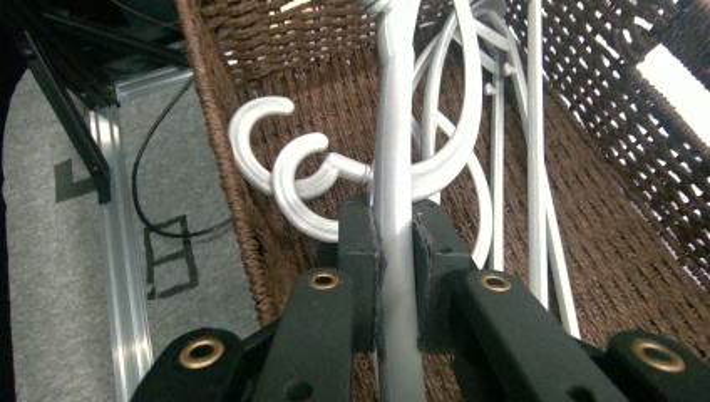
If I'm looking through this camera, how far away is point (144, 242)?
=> 106.3 centimeters
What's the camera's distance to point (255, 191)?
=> 19.2 centimeters
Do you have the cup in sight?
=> no
